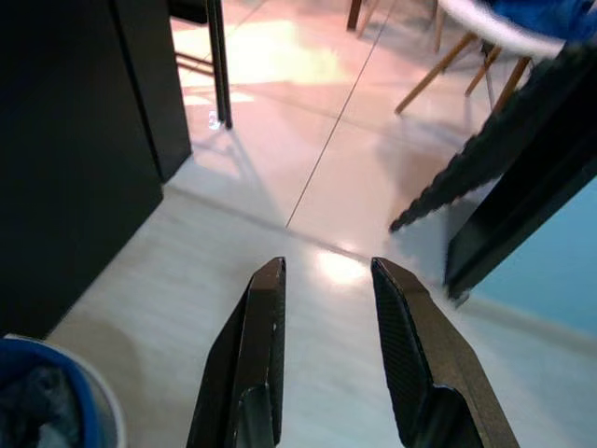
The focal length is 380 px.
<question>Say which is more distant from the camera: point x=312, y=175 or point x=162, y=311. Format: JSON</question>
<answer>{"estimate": "point x=312, y=175"}</answer>
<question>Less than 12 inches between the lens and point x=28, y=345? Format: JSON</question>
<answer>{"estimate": false}</answer>
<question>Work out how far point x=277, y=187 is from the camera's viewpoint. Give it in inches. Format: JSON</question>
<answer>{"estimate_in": 42.5}</answer>
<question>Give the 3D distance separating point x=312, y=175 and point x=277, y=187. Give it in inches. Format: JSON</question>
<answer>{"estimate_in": 4.7}</answer>
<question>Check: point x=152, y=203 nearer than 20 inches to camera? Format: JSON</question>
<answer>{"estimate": false}</answer>
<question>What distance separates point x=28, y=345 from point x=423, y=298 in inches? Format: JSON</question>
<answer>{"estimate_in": 24.3}</answer>
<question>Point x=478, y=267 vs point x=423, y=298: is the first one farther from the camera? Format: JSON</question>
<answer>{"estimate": true}</answer>
